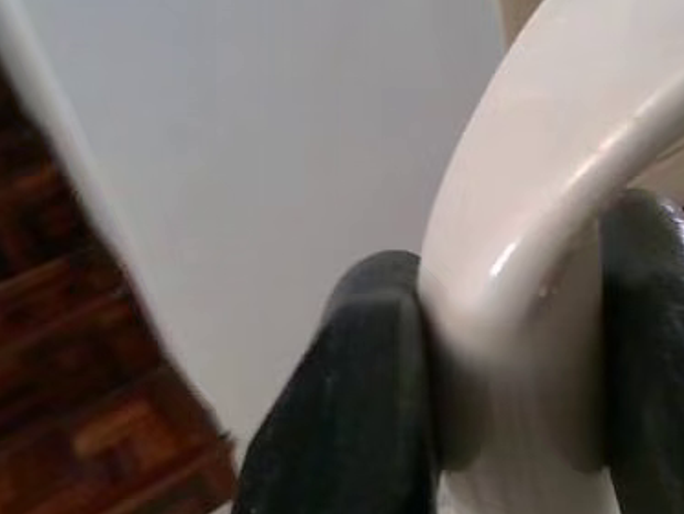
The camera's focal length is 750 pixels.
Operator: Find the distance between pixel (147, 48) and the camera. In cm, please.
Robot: 86.2 cm
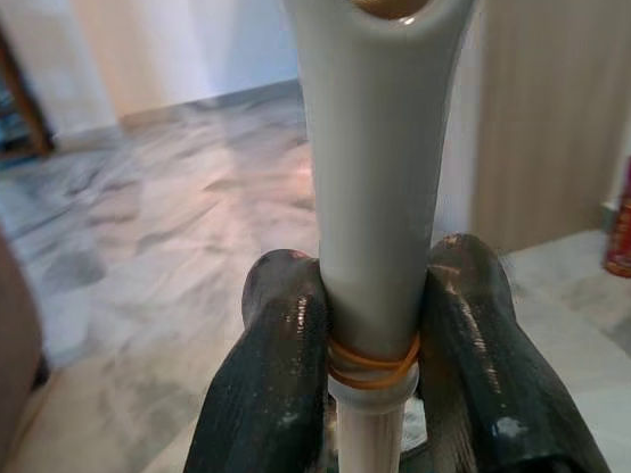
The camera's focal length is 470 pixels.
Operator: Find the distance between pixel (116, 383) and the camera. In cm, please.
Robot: 110.7 cm
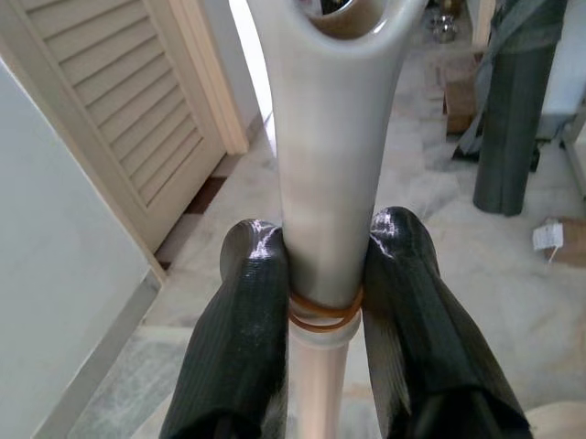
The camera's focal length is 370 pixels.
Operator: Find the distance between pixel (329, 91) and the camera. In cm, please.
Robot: 6.0 cm
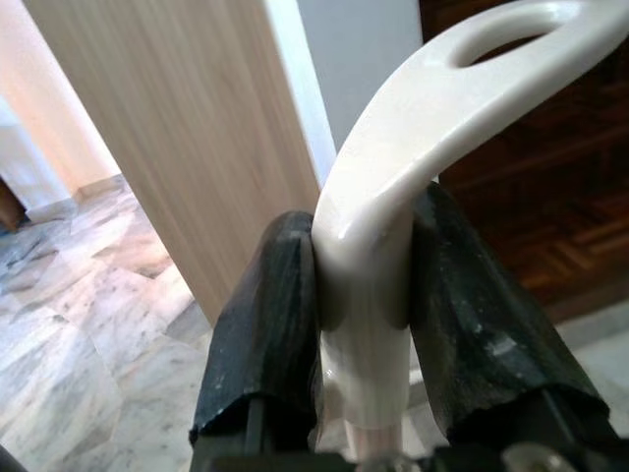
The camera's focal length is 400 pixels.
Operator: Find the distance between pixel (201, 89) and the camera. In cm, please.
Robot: 89.1 cm
